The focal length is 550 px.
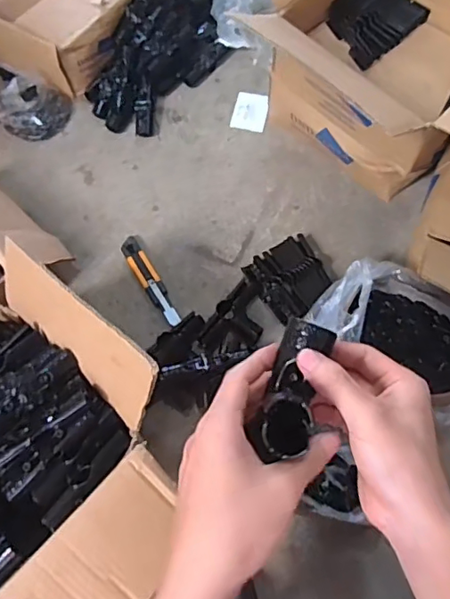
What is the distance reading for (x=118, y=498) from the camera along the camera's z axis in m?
0.681

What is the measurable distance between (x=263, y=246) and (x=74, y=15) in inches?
22.56

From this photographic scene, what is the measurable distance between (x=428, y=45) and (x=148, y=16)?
1.776ft

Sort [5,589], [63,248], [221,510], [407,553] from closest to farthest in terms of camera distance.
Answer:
1. [221,510]
2. [407,553]
3. [5,589]
4. [63,248]

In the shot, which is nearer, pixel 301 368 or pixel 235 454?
pixel 235 454

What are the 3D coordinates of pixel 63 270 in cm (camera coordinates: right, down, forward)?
(-27.5, -5.2, 96.1)

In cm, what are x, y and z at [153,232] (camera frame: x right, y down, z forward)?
(-12.5, -12.2, 97.7)

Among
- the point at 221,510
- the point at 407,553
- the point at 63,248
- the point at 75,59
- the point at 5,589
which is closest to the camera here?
the point at 221,510

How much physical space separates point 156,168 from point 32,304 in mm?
419

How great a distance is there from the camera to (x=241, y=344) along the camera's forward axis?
0.868m

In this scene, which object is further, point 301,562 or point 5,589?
point 301,562

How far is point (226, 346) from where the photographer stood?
86.7 cm

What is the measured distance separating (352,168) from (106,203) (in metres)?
0.463

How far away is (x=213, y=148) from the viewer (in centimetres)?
105.1

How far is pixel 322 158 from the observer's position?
3.376 ft

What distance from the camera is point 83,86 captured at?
1085mm

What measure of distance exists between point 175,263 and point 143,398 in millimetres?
345

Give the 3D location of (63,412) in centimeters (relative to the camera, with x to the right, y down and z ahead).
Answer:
(-19.3, 13.4, 68.6)

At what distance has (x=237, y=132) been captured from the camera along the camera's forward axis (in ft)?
3.484

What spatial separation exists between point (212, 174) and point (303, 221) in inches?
7.86

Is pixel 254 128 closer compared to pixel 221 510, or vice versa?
pixel 221 510

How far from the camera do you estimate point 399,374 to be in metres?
0.386

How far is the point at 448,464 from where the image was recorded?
805 mm
